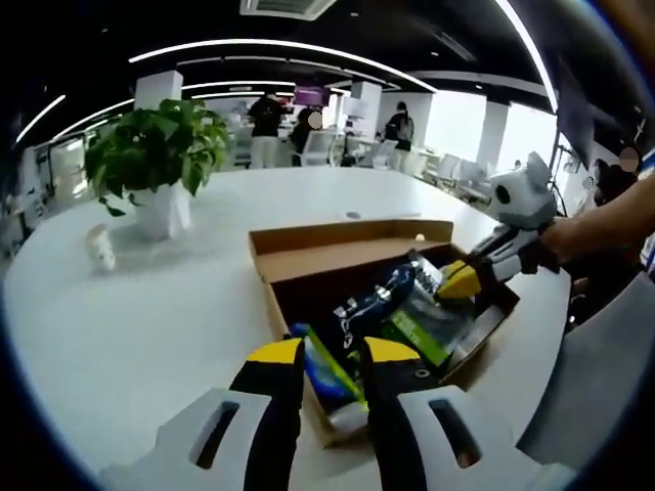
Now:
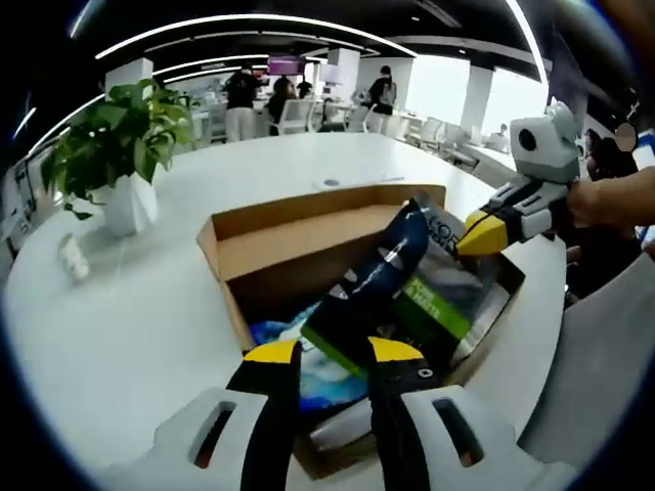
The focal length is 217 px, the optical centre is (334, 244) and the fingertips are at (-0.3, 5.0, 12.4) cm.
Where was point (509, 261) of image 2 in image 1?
[504, 286]
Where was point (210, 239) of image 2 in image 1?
[252, 250]
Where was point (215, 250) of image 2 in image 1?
[256, 261]
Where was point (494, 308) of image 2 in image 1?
[487, 326]
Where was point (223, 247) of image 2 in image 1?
[261, 260]
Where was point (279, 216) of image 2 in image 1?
[308, 239]
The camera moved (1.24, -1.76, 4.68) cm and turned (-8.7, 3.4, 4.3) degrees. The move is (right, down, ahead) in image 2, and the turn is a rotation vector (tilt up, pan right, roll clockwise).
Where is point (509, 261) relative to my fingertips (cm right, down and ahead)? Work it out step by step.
Same point in image 1: (504, 286)
Lens distortion: too large to triangulate
Depth by eye ≈ 20.7 cm
Right of the camera ≈ 21.9 cm
Down from the camera ≈ 2.1 cm
Offset = (right, down, depth) − fingertips = (21.9, 2.1, 20.7) − (-0.3, 5.0, 12.4) = (22.2, -2.9, 8.3) cm
Would the fingertips close on that exact spot? no
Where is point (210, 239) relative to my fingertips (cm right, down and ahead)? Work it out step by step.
Same point in image 1: (252, 250)
Lens distortion: too large to triangulate
Depth by eye ≈ 20.8 cm
Right of the camera ≈ -13.5 cm
Down from the camera ≈ -0.5 cm
Offset = (right, down, depth) − fingertips = (-13.5, -0.5, 20.8) − (-0.3, 5.0, 12.4) = (-13.2, -5.5, 8.4) cm
Would the fingertips close on that exact spot? no
